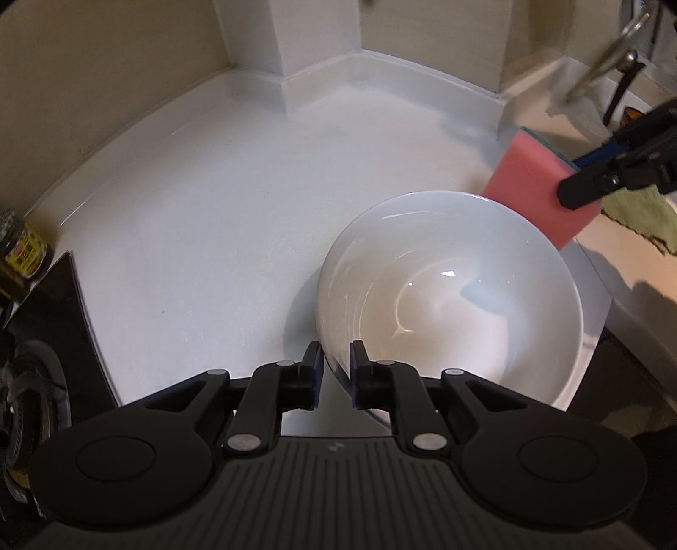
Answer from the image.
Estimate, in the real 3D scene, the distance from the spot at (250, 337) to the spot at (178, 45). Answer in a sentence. I'd say 44.9cm.
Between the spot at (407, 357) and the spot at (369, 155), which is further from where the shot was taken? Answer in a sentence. My answer is the spot at (369, 155).
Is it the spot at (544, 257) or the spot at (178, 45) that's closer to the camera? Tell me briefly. The spot at (544, 257), by the look of it.
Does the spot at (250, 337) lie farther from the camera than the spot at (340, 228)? nope
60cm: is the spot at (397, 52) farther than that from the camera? nope
